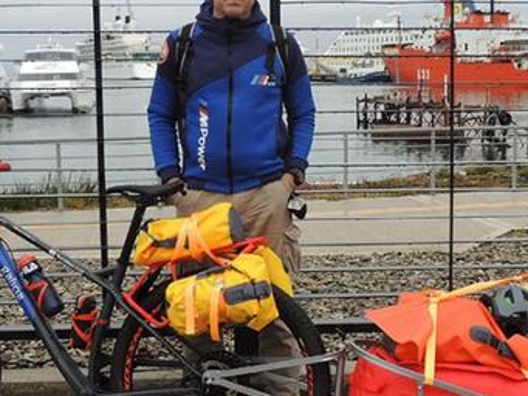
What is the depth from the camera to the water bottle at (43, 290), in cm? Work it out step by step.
Opposite edges: (21, 257), (56, 315)
Actual span across the view ~ 27.6 cm
Span in pixels = sqrt((56 - 21)**2 + (315 - 257)**2) = 68 px
Focal length ~ 940 px
Distance = focal length * actual span / span in pixels = 940 * 27.6 / 68 = 381.5 cm
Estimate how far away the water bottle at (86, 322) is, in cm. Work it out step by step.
Opposite edges: (90, 295), (76, 348)
Actual span across the view ~ 22.1 cm
Span in pixels = sqrt((90 - 76)**2 + (348 - 295)**2) = 55 px
Distance = focal length * actual span / span in pixels = 940 * 22.1 / 55 = 377.7 cm
